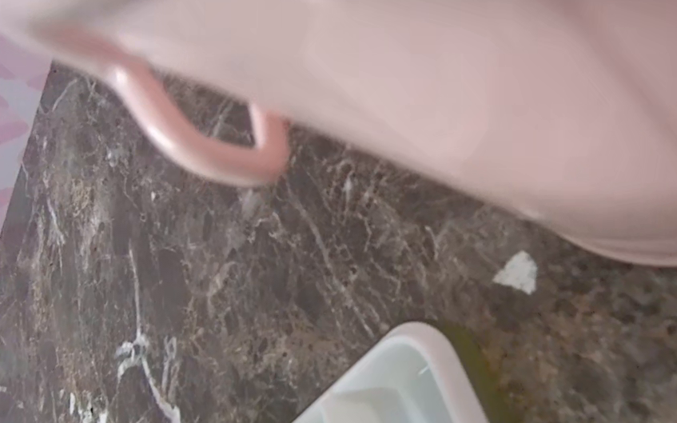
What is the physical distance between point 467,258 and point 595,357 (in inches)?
1.47

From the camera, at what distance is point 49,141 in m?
0.38

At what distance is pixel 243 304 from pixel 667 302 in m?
0.14

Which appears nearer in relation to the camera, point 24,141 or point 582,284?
point 582,284

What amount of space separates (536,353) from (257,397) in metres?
0.10

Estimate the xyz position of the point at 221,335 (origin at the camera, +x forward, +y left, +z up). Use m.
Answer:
(0.198, 0.040, -0.042)

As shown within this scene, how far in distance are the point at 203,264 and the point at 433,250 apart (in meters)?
0.11

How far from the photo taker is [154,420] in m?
0.23

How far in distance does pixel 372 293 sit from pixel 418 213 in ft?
0.08

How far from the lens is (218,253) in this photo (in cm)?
20.9

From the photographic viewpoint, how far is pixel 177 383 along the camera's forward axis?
0.712 feet

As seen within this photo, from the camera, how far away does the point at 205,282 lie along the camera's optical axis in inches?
8.40

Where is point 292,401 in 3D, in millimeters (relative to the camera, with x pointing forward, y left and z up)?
(163, 13, -55)

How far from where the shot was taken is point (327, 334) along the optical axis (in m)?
0.16

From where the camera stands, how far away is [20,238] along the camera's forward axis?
0.40 metres

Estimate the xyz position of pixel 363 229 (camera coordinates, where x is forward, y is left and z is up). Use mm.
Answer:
(153, -8, -6)

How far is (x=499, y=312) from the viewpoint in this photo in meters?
0.12

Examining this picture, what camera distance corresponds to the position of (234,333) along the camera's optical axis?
193 mm

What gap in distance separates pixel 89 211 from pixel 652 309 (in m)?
0.29
